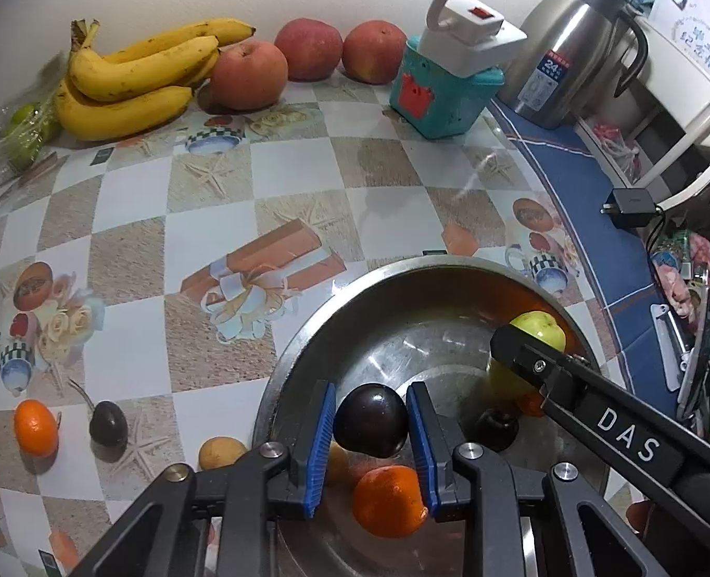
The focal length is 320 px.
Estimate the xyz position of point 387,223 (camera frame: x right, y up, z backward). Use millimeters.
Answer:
(23, 47, -227)

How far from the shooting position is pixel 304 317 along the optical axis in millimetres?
190

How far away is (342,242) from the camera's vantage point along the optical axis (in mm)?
214

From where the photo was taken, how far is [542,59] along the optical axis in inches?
11.18

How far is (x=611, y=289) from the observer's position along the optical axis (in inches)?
10.27

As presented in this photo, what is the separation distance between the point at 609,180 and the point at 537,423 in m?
0.425

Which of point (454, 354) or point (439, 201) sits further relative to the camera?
point (439, 201)

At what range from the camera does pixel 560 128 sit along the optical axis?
39.1cm

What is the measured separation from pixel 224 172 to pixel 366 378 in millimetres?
183

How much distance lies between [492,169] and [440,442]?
0.288 m

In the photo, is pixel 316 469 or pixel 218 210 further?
pixel 218 210

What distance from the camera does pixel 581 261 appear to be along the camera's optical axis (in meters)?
0.265

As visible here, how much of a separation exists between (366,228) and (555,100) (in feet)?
1.206

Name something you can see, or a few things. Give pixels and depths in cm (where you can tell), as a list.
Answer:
- teal box (440, 94): 23.6 cm
- small yellow fruit (220, 451): 13.1 cm
- steel bowl (308, 339): 15.2 cm
- apple (541, 327): 13.8 cm
- steel kettle (569, 63)
- dark plum (370, 427): 10.2 cm

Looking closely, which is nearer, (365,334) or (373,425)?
(373,425)

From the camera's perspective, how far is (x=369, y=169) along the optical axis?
247mm

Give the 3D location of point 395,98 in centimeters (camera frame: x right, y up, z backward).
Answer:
(3.9, 19.3, -28.0)

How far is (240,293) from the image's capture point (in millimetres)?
188
